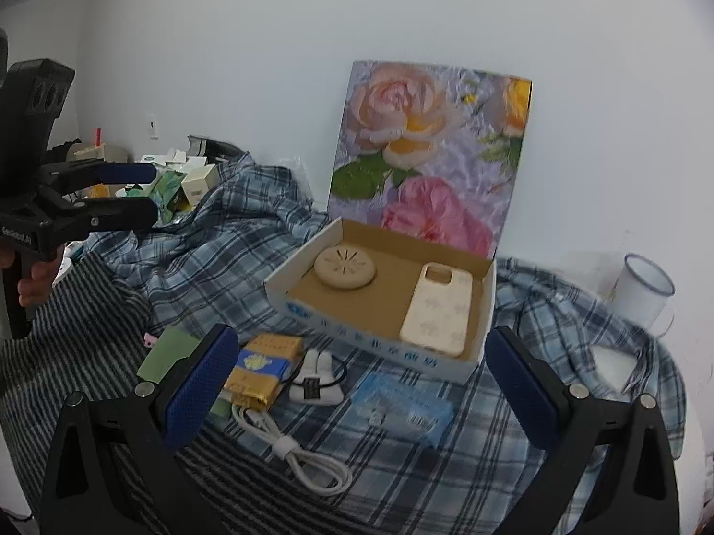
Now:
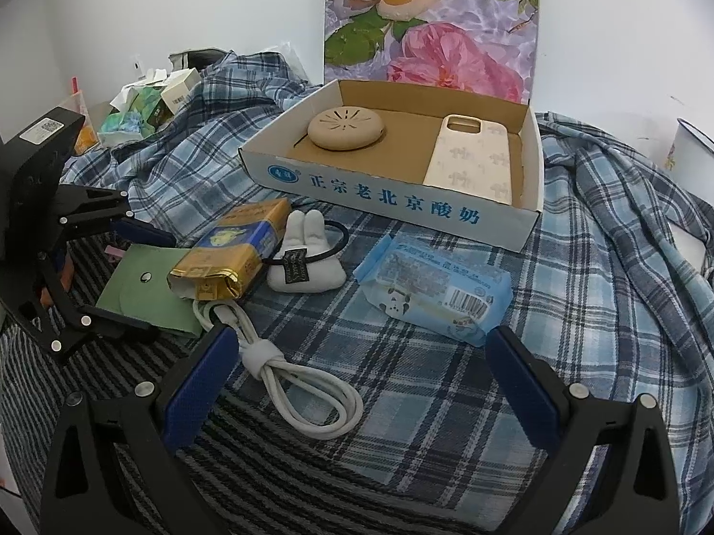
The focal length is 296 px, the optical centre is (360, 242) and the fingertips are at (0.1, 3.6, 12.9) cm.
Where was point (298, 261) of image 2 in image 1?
[313, 386]
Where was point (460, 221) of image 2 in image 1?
[424, 364]
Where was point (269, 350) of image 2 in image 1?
[291, 443]
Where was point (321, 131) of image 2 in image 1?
[326, 271]
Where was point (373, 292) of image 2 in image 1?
[362, 410]
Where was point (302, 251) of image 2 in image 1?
[316, 380]
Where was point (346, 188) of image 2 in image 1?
[345, 333]
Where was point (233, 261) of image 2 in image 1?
[265, 388]
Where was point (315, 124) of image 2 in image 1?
[321, 263]
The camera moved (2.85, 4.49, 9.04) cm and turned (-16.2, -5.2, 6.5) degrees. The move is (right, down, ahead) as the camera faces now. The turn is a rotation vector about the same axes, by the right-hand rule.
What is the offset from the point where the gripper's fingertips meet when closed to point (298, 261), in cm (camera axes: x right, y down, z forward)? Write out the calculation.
Same point in image 1: (313, 386)
Lens distortion: significant, but it mostly cancels in the depth
Corrected for the turn = (313, 386) rotated by (16.2, 5.2, -6.5) degrees = (354, 295)
Parallax in x = 354 - 298 = 56 px
Pixels from centre = 354 - 360 = -6 px
Depth = (focal length * move right - pixels from centre * move ahead) / parallax = (296 * 2.85 - (-6) * 9.04) / 56 = (843.6 - (-54.24)) / 56 = 897.84 / 56 = 16.0 cm
Right of the camera = (x - centre x) * depth / focal length = (298 - 360) * 16.0 / 296 = -3.4 cm
Down from the camera = (y - centre y) * depth / focal length = (261 - 242) * 16.0 / 296 = 1.0 cm
Offset = (right, down, depth) - fingertips = (-3.4, 1.0, 16.0) - (0.1, 3.6, 12.9) = (-3.5, -2.6, 3.1) cm
Would the fingertips close on that exact spot? no
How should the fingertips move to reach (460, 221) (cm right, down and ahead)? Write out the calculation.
Same point in image 1: (424, 364)
Lens distortion: too large to triangulate
Depth ≈ 18.7 cm
Right of the camera ≈ 6.6 cm
Down from the camera ≈ -1.4 cm
Offset = (right, down, depth) - fingertips = (6.6, -1.4, 18.7) - (0.1, 3.6, 12.9) = (6.5, -5.0, 5.8) cm
Would the fingertips close on that exact spot? no
